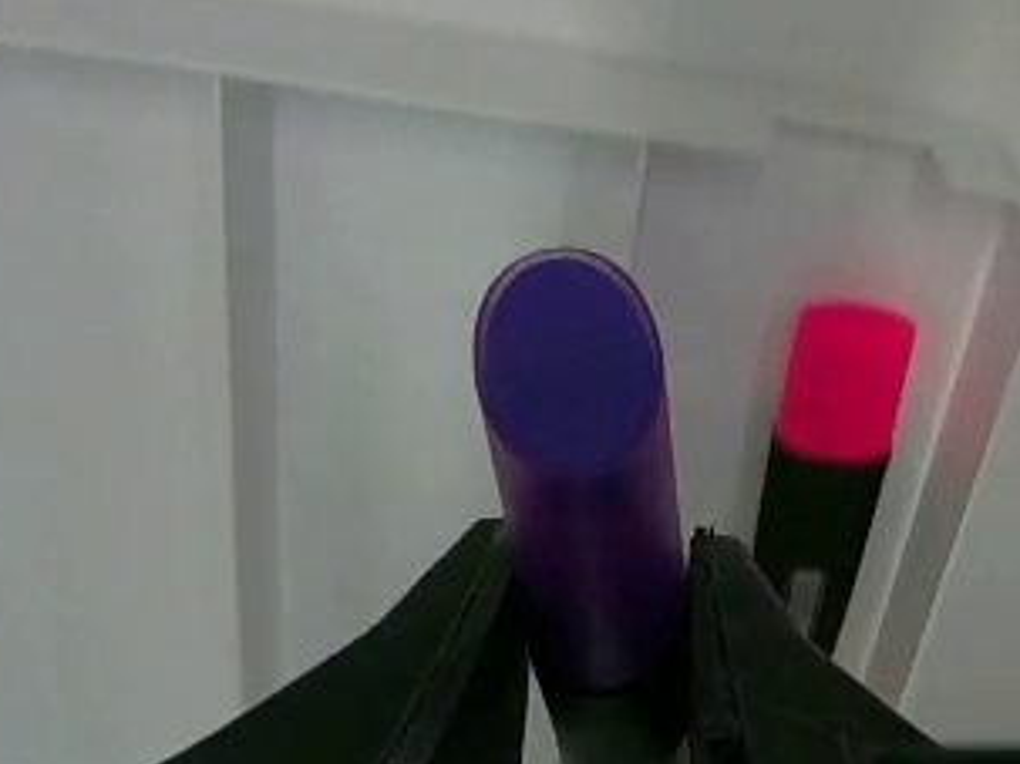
What's the distance from my viewpoint to the translucent purple cap at (570, 355)?
A: 0.11 m
B: 0.20 m
A
Could you tell me whether the translucent purple cap at (570, 355) would fit into a gap 0.025 m wide?
A: Yes
B: No
A
